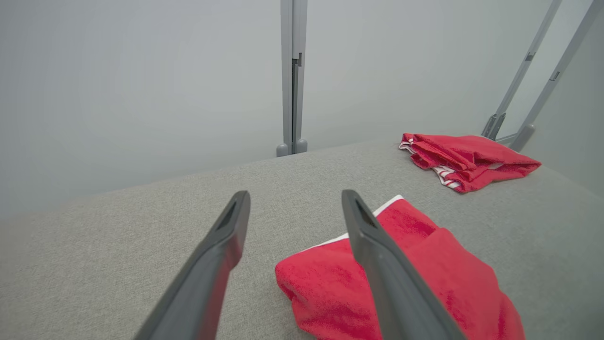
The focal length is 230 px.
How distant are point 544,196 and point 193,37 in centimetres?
75.3

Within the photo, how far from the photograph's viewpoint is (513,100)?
102.9 centimetres

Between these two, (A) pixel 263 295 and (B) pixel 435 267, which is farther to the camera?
(A) pixel 263 295

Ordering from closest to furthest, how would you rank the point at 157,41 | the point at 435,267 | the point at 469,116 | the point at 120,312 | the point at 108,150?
1. the point at 435,267
2. the point at 120,312
3. the point at 157,41
4. the point at 108,150
5. the point at 469,116

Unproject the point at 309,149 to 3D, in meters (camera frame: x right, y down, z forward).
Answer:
(0.027, -0.113, 0.814)

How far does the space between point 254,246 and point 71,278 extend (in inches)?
8.01

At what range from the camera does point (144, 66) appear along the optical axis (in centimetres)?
49.4

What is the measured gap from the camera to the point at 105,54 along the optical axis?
1.490 feet

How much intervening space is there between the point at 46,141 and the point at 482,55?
4.443 ft

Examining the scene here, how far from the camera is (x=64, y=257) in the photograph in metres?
0.27

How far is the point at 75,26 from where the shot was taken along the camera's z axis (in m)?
0.41

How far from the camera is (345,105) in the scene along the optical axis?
29.80 inches

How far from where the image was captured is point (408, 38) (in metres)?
0.69

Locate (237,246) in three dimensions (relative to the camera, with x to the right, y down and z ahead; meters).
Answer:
(-0.023, 0.023, 0.081)

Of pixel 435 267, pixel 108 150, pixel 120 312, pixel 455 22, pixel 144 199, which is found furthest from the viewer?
pixel 455 22

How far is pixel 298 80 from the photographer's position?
65.4 centimetres

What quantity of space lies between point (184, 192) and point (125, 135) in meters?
0.34

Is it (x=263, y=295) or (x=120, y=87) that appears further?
(x=120, y=87)

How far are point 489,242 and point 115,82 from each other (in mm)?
742

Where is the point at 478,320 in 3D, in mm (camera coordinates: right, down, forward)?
(125, 98, 157)

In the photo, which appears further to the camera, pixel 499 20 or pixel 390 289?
pixel 499 20

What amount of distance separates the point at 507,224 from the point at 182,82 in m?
0.68

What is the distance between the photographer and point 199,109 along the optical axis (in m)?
0.59
